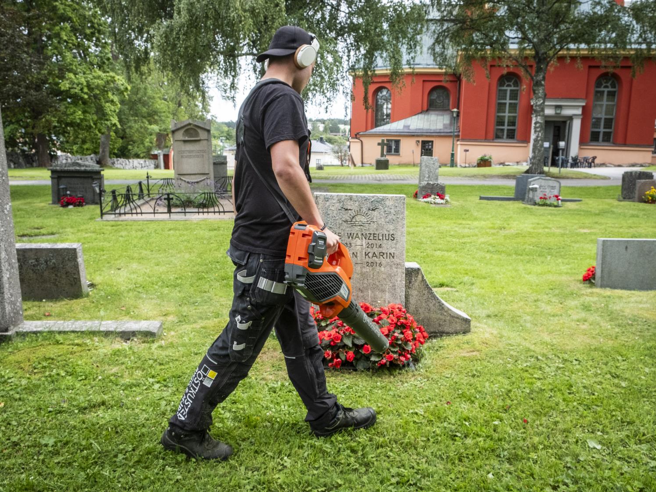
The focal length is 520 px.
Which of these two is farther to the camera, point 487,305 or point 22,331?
point 487,305

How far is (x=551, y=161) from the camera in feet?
136

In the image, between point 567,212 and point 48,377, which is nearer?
point 48,377

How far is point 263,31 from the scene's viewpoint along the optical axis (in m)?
16.0

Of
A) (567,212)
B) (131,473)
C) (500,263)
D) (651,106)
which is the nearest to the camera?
(131,473)

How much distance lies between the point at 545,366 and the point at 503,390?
0.73 m

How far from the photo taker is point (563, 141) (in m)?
40.3

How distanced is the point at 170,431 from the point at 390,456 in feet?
4.31

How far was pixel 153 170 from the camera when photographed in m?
43.6

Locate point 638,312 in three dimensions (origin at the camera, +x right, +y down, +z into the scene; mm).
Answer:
(3581, 762, 6067)

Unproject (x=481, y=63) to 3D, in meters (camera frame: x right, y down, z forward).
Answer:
(8.27, -9.85, 28.17)

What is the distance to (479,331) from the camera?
5.42 m

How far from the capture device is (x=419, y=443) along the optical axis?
327cm

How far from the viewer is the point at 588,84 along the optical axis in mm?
40330

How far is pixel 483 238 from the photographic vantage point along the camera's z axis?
11188mm

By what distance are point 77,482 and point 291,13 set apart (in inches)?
705

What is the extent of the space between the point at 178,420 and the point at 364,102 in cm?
1957

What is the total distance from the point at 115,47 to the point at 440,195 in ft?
40.4

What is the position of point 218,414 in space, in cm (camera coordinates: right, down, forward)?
(-75, 115, 356)

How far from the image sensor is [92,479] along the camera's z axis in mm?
2837

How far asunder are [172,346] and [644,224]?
12.6 m

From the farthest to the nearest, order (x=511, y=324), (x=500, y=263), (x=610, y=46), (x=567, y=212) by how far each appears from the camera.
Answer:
(x=610, y=46), (x=567, y=212), (x=500, y=263), (x=511, y=324)
